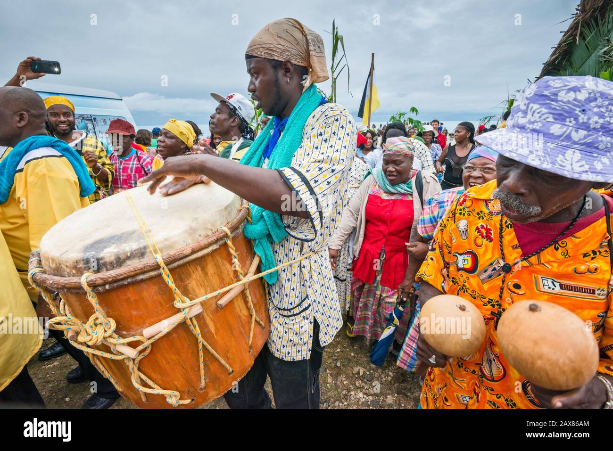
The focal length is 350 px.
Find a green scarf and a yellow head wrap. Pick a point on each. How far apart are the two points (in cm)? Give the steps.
Green scarf: at (279, 159), depth ≈ 89.4 cm
Yellow head wrap: at (292, 47), depth ≈ 91.5 cm
Offset across the image ≈ 30.3 cm
Depth offset = 91.5 − 89.4 = 2.1 cm
Total distance = √(offset across the image² + depth offset²) = √(30.3² + 2.1²) = 30.4 cm
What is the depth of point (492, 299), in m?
0.840
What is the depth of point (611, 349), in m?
0.728
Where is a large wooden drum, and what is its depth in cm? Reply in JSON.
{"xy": [151, 294], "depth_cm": 76.0}
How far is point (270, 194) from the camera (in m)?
0.783
